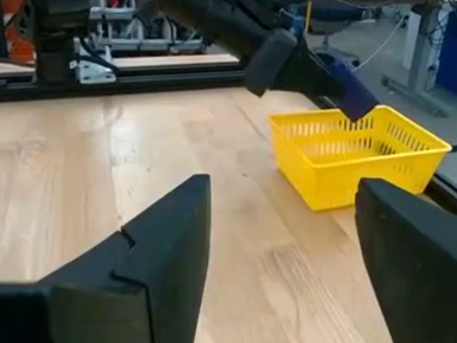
If the end effector travels 80 centimetres straight along where it's pointed, does it stop short of the block seen at x=352, y=90?
(A) No (B) Yes
Answer: A
left shift needed to align gripper with the block seen at x=352, y=90?
(A) No (B) Yes
Answer: A
